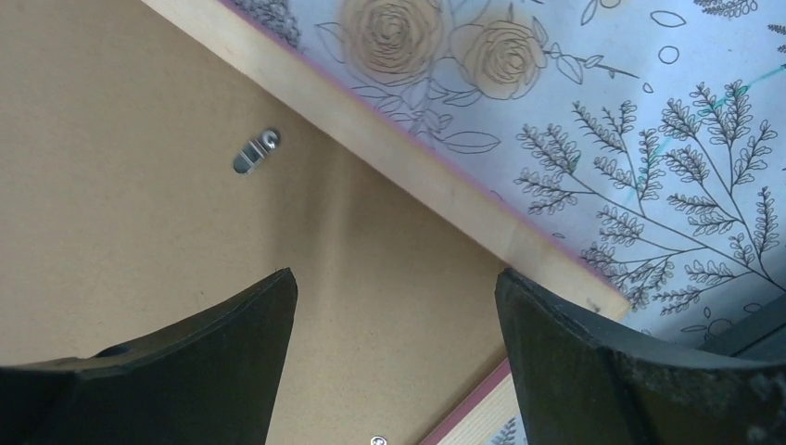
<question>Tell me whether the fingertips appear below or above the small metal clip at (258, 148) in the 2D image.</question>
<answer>Below.</answer>
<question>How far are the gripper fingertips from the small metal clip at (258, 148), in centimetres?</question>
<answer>Roughly 7.6 cm.</answer>
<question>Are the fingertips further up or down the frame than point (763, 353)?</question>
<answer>Up.</answer>
